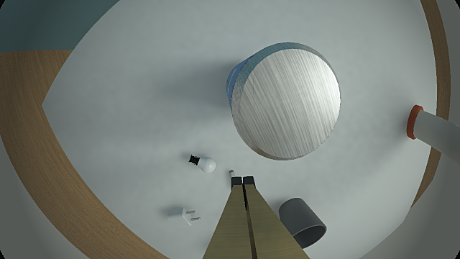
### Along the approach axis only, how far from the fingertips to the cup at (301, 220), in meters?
0.027 m.

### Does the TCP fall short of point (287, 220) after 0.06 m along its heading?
No.

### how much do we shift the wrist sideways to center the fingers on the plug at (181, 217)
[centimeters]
9.1 cm left.

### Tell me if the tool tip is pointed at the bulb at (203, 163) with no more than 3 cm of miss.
No.

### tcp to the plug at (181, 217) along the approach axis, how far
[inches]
2.2 in.

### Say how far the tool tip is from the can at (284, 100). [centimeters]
9.2 cm.

